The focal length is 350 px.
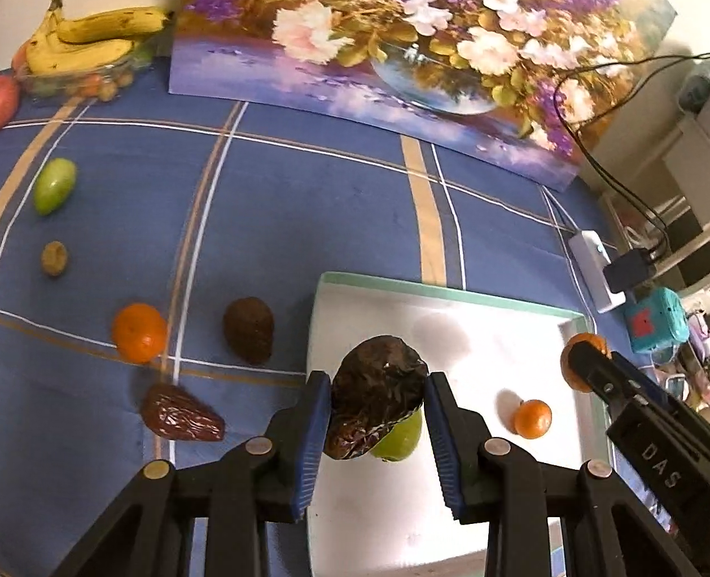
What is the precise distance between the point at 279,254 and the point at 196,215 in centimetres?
7.8

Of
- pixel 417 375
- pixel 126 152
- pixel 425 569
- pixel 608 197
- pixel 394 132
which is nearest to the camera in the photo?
pixel 417 375

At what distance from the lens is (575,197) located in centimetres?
49.6

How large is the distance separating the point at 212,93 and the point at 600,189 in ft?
2.309

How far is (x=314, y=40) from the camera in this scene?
293 millimetres

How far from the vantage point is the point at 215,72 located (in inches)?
11.98

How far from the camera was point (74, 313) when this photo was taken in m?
0.191

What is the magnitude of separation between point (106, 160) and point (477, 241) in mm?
380

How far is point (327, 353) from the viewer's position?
241 millimetres

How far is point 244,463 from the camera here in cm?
6.9

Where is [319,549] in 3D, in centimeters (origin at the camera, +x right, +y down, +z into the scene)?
(-2.5, 16.8, 17.6)

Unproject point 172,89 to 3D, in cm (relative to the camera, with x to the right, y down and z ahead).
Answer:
(-21.1, -22.6, 30.8)

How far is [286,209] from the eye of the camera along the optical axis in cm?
28.5

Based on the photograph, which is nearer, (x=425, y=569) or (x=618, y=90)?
(x=425, y=569)

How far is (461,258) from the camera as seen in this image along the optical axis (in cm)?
32.2

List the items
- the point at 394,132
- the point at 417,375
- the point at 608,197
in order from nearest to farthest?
the point at 417,375
the point at 394,132
the point at 608,197

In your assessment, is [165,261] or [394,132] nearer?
[165,261]

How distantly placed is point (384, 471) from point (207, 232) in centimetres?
22.0

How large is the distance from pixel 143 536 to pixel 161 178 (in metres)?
0.289

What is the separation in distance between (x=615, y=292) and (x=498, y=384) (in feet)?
0.798

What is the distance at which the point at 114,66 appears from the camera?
0.819ft

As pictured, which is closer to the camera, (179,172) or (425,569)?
(425,569)

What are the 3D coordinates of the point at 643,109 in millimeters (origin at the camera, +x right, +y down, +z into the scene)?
(497, -314, 381)
